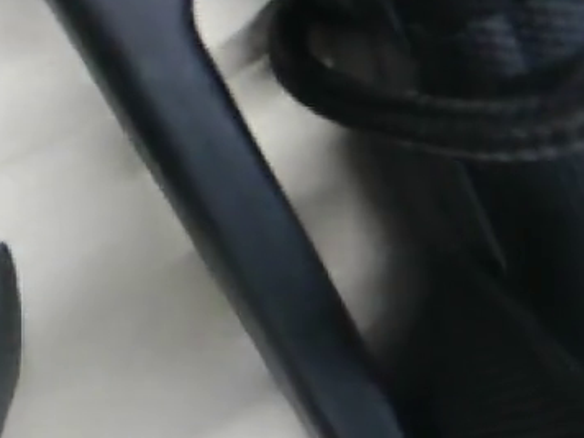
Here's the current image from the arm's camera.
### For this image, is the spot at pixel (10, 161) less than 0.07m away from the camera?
No.

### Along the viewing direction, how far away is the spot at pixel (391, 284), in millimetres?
168mm.

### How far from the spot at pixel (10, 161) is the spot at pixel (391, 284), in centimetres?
7.9cm.

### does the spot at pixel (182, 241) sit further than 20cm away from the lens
No.

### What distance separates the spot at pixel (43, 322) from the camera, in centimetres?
14.2cm.

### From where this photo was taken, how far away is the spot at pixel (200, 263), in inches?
5.9in.

